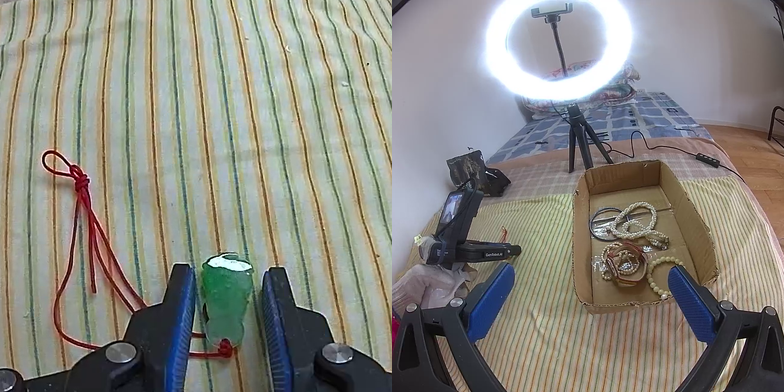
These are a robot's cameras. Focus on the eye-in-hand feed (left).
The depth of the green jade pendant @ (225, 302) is 12 centimetres.
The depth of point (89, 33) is 16 centimetres.
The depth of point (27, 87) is 15 centimetres.
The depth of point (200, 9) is 16 centimetres.
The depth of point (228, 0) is 17 centimetres.
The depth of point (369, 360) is 7 centimetres.
